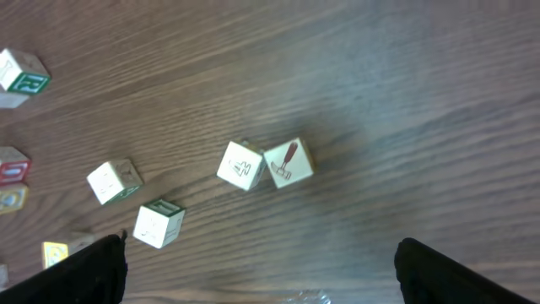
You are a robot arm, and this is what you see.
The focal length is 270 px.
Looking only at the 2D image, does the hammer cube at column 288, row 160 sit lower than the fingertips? No.
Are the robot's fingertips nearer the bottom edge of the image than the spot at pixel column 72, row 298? No.
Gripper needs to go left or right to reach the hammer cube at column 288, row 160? Confirmed: right.
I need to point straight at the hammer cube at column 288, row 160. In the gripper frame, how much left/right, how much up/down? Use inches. It's 0.6 in to the right and 0.8 in down in the gripper's frame.
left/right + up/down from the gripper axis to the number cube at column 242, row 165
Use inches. Aligning the claw with the number cube at column 242, row 165 in the gripper's own frame takes 0.8 in to the left and 1.1 in down.
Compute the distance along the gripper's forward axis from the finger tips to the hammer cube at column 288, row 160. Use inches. I'd say 4.5 in.
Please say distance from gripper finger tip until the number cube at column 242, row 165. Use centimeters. 12.5 cm from the fingertips.
